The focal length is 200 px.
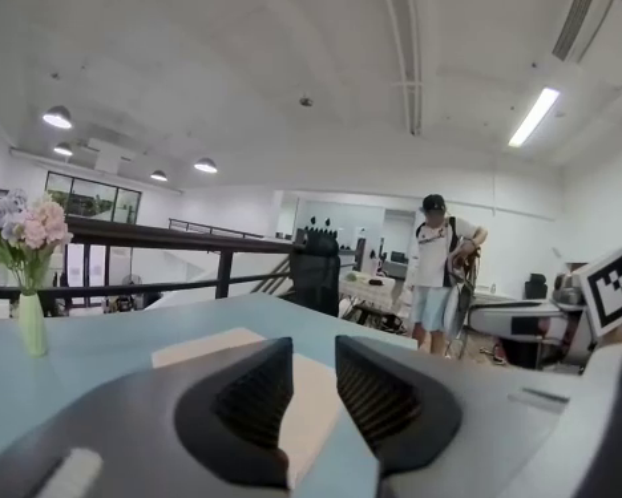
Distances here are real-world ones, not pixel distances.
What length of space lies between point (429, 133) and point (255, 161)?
12.971 ft

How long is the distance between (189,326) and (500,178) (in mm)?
4573

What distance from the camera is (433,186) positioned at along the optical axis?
3.158 metres

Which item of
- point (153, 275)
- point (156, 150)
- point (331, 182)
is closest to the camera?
point (331, 182)

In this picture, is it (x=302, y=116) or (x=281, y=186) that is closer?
(x=302, y=116)

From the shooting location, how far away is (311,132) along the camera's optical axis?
4.070 meters

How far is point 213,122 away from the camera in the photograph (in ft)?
12.713

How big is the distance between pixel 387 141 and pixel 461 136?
4.732 feet

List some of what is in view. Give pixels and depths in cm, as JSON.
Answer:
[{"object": "person", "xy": [432, 271], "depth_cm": 152.2}, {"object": "folder", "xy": [205, 347], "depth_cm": 37.9}]

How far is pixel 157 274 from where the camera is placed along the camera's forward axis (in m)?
5.520

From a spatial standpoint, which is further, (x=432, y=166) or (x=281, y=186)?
(x=281, y=186)

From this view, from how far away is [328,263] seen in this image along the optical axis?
1.511m

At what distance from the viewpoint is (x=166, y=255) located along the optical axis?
5.568m

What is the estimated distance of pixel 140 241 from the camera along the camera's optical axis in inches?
22.95

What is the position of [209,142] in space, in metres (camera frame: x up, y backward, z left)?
(2.782, -4.589, 2.705)

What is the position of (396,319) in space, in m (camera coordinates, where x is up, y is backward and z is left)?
(-1.075, -2.793, -1.284)

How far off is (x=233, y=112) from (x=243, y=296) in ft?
13.850

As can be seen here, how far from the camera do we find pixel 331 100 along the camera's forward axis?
2.987 metres
